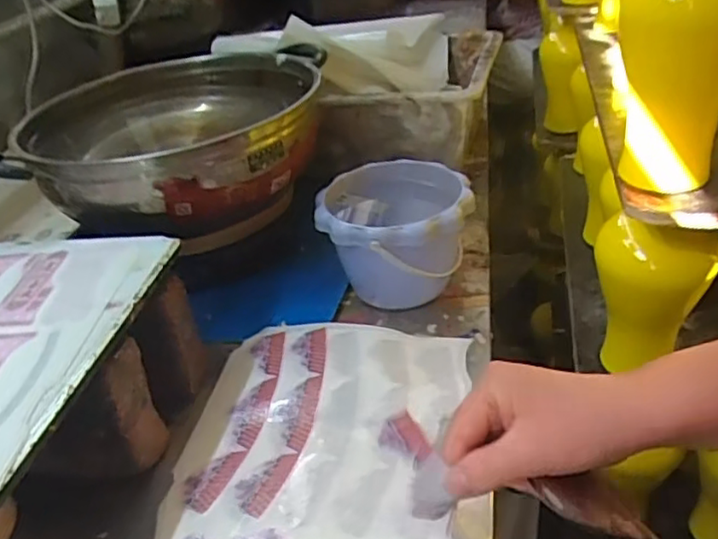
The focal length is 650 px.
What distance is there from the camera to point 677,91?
1.525 feet

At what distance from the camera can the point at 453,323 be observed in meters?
0.658

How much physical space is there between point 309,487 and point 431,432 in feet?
0.351

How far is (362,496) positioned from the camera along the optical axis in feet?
1.628

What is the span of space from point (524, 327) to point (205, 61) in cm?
71.1

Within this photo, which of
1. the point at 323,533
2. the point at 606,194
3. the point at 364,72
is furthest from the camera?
the point at 364,72

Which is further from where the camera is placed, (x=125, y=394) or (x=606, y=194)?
(x=606, y=194)

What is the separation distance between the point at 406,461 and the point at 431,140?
52.9 centimetres

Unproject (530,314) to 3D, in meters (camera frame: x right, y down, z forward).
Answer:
(0.314, 0.082, 1.191)

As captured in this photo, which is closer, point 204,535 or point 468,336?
point 204,535

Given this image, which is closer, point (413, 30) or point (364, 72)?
point (364, 72)

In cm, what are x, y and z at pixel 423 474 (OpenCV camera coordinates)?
(3.7, 11.8, 37.6)

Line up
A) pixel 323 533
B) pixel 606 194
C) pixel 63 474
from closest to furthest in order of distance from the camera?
1. pixel 323 533
2. pixel 63 474
3. pixel 606 194

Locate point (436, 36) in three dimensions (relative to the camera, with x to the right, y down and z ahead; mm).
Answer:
(137, -413, 1152)

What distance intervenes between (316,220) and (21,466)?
35.8 centimetres

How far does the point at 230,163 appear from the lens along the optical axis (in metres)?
0.625

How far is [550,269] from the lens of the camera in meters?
1.291

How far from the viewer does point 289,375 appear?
0.611 m

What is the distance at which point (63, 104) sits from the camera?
0.860 metres

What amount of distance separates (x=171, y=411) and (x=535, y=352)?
72.5 centimetres

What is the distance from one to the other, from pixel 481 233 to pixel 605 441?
0.458 m

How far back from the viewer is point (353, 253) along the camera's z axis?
0.650 meters

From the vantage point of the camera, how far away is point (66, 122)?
2.890 feet
